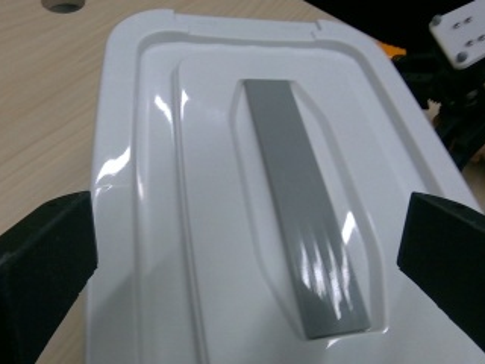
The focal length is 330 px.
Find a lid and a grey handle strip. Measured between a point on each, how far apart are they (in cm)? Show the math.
Lid: at (269, 150), depth ≈ 15.6 cm
Grey handle strip: at (326, 287), depth ≈ 12.6 cm
Difference in the image plane ≈ 5.8 cm
Depth difference = 15.6 - 12.6 = 3.0 cm
Total distance = √(difference in the image plane² + depth difference²) = √(5.8² + 3.0²) = 6.5 cm
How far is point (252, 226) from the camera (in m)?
0.136
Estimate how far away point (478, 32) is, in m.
0.228
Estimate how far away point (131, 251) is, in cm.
11.9
